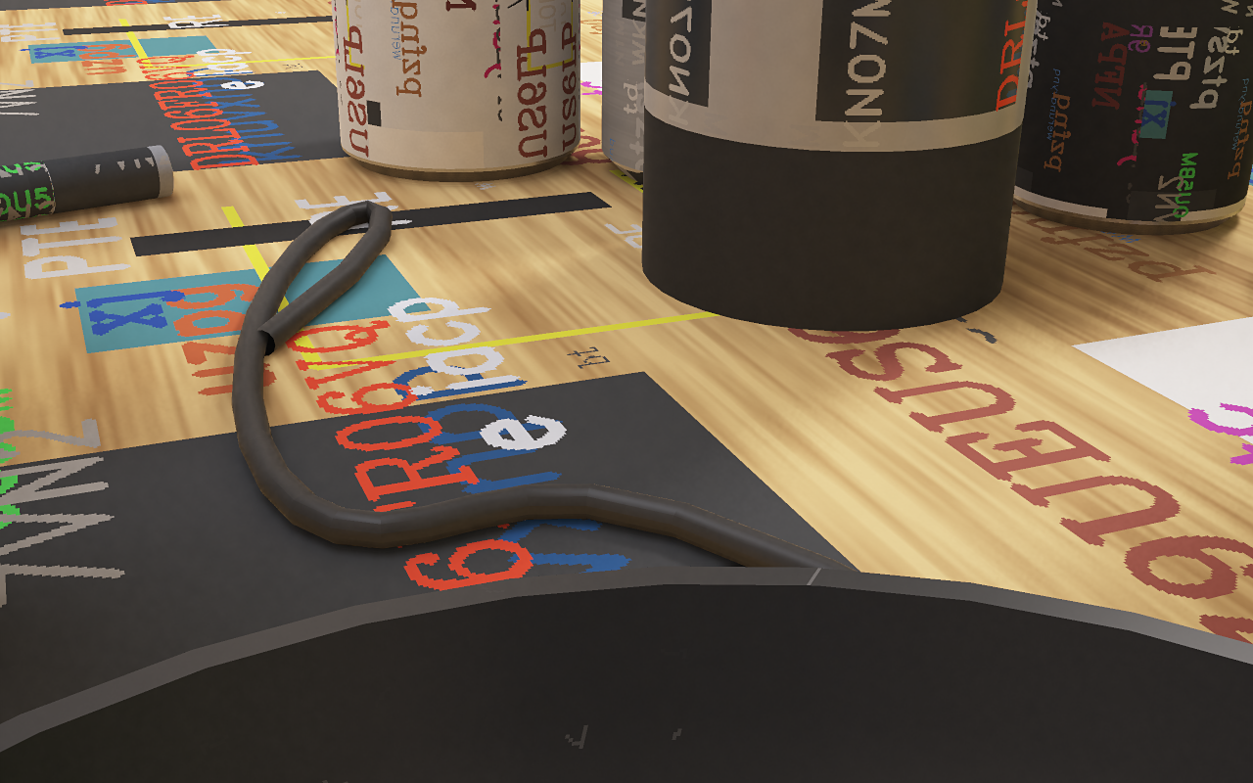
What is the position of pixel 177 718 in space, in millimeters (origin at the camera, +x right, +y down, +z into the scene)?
(-34, 25, 110)

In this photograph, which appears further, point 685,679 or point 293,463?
point 293,463

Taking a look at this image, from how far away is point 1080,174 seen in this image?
38.4 centimetres

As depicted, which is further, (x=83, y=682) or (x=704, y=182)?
(x=704, y=182)

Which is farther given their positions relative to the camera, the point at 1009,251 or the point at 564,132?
the point at 564,132

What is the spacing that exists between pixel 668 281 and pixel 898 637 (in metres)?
0.221

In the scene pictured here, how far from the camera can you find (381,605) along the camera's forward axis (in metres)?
0.119

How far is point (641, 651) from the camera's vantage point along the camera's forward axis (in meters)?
0.123

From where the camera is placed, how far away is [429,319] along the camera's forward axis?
0.323 metres

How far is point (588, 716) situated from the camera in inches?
4.84

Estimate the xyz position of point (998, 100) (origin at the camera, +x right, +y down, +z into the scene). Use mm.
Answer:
(80, -62, 312)

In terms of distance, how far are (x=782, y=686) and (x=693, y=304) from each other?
0.699 ft

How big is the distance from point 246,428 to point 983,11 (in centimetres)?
16.9

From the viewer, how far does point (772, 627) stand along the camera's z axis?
0.405 feet

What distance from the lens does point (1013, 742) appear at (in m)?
0.121

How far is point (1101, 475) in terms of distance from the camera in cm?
25.6
